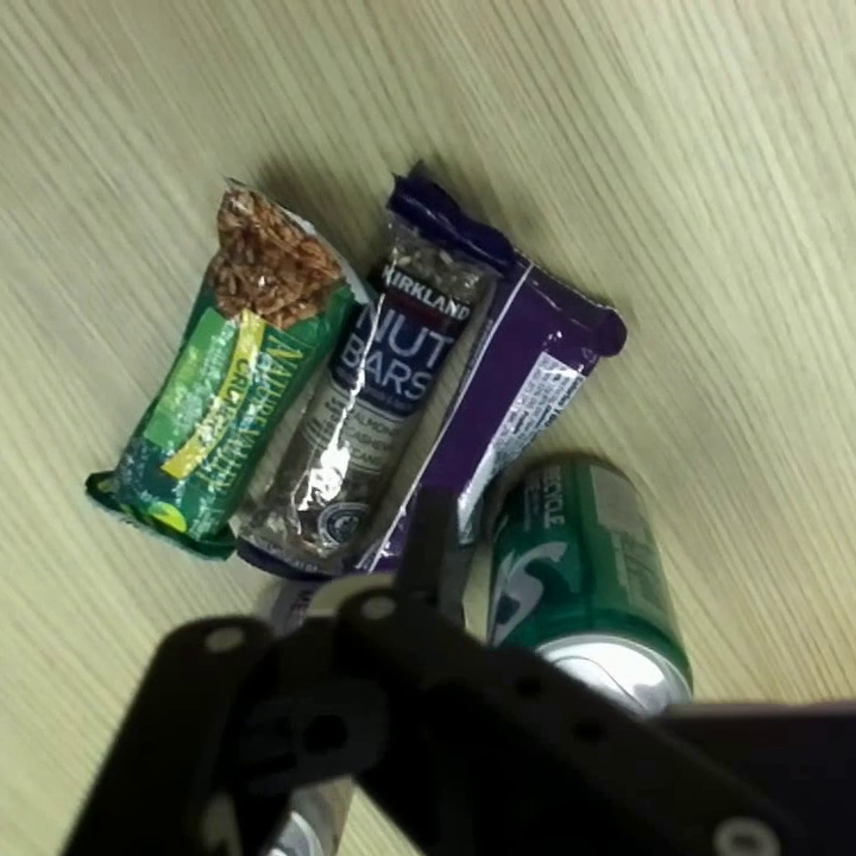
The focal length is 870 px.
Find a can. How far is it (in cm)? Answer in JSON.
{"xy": [583, 608], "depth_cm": 22.2}
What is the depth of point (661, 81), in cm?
26.2
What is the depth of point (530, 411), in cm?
28.0
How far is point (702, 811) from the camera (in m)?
0.07
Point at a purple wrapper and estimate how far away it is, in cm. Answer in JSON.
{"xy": [551, 331], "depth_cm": 27.4}
